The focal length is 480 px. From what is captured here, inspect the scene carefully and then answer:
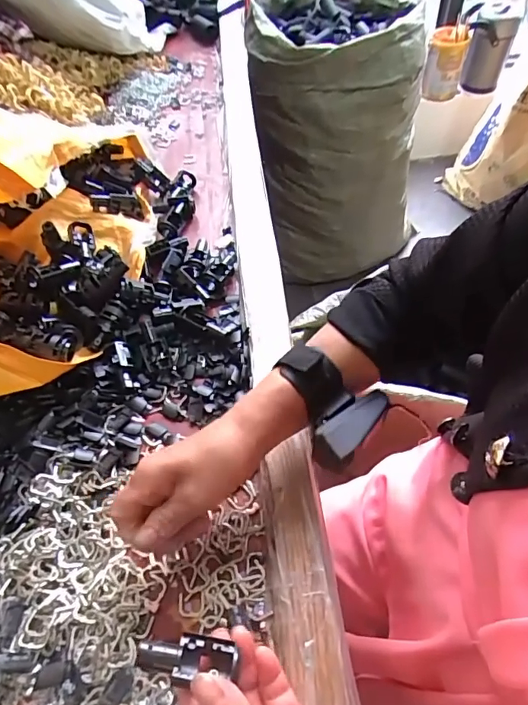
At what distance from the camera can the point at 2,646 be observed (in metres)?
0.319

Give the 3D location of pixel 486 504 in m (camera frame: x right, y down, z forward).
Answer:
(0.106, 0.072, 0.225)

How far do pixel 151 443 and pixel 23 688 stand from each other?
0.633 feet

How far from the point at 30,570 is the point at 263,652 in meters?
0.195

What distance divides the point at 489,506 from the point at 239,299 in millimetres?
362

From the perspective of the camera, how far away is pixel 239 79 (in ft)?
3.521

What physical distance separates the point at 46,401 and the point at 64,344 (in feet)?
0.174

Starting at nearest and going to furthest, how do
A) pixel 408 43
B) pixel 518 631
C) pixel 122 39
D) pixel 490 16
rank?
pixel 518 631 < pixel 122 39 < pixel 408 43 < pixel 490 16

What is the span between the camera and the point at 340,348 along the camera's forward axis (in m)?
0.358

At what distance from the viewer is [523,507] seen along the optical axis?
20.1 cm

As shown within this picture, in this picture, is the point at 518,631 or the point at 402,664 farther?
the point at 402,664

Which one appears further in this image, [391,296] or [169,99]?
[169,99]

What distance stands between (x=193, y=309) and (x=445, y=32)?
4.862 feet

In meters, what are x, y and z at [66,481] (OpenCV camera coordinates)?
(-0.167, 0.109, 0.403)

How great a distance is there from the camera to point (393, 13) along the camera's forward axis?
107.3cm

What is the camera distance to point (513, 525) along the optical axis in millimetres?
203

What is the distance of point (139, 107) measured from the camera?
807 millimetres

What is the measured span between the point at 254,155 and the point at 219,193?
0.486 meters

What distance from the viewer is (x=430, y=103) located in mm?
1609

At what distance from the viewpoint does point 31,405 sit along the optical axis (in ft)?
1.417

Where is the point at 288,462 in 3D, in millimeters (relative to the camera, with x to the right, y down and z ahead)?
(20, 91, 393)

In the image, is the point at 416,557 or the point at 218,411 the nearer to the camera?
the point at 416,557

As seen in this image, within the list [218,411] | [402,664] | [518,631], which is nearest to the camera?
[518,631]
